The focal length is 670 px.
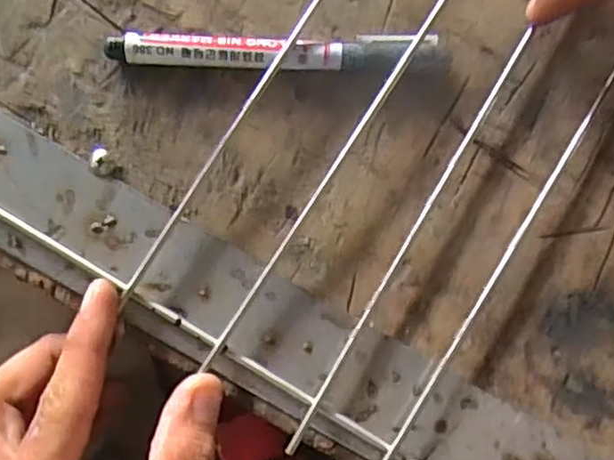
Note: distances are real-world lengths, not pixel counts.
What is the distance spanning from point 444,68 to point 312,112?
0.181 ft

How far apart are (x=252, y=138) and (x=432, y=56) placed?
0.079 metres

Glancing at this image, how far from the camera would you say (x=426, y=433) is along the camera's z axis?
0.262m

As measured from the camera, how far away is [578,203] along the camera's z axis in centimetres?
27.5

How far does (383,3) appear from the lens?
0.275 metres

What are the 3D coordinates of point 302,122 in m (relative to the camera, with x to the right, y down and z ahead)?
(-0.002, -0.044, 0.271)

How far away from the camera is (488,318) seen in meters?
0.270

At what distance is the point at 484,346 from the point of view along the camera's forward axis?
0.883ft

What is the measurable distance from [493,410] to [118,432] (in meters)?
0.749

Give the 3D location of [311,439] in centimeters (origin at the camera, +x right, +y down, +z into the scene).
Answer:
(0.2, 8.2, 26.4)

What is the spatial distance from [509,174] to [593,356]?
0.080 meters

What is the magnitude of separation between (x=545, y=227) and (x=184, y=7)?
0.171 meters

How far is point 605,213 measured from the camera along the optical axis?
0.903 feet

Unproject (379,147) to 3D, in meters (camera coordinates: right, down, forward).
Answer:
(0.030, -0.034, 0.272)

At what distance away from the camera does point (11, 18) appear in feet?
0.864

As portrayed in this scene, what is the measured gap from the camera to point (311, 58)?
261mm

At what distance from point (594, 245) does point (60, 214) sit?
21.5 cm

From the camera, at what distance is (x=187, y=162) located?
0.267 meters
